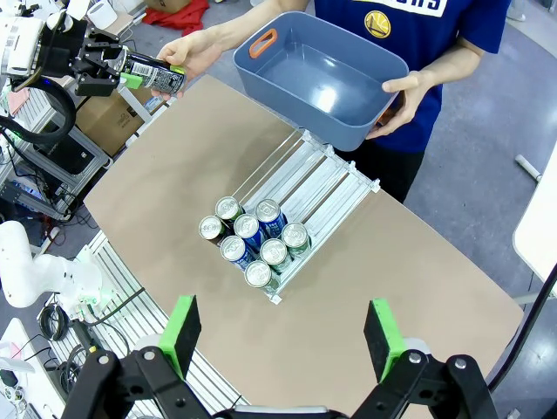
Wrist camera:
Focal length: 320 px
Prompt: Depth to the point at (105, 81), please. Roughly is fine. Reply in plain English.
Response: 370mm or so.

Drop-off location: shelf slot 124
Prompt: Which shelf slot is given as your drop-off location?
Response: Slot 124

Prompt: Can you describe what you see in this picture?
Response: I see a tan table with a group of cans on a slotted white rack, a person in a blue shirt holding a blue-grey bin and reaching towards a can by another robot arm, and my black and green gripper fingers at the bottom.

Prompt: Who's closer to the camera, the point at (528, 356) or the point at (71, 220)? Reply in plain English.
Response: I'd say the point at (528, 356).

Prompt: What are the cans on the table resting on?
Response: A slotted white rack

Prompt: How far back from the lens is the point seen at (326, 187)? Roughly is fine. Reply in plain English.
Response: About 773mm from the camera.

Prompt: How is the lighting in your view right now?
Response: Bright and even

